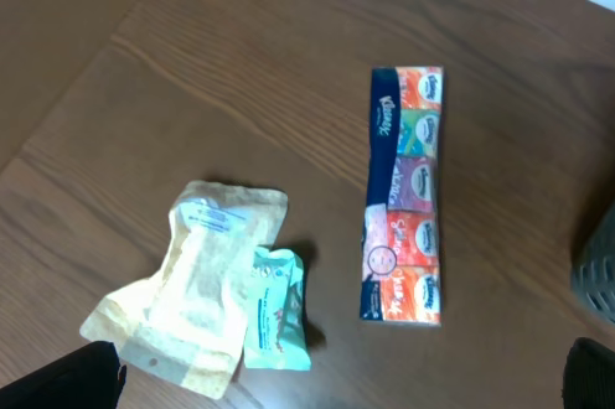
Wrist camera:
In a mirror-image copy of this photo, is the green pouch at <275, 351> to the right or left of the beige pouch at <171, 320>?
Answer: left
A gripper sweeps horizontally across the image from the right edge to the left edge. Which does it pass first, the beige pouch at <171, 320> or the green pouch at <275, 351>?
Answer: the green pouch
